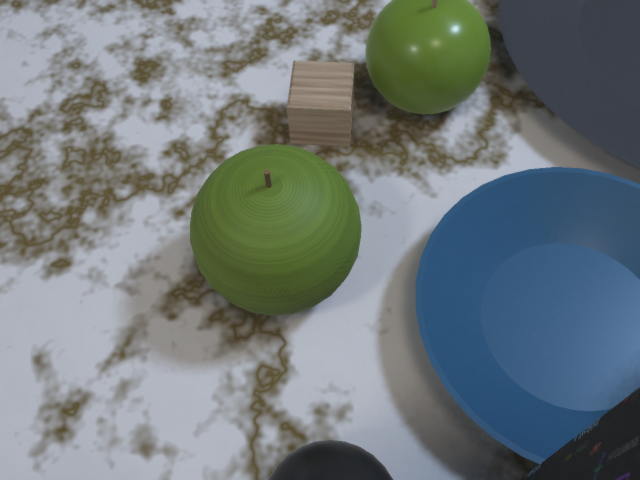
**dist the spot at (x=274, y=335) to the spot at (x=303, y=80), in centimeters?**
14.2

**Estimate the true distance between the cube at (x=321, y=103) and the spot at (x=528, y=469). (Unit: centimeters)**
20.9

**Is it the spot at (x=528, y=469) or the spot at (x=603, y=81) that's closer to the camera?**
spot at (x=528, y=469)

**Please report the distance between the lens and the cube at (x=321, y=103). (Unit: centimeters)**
36.2

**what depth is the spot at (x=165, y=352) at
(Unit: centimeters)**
33.1

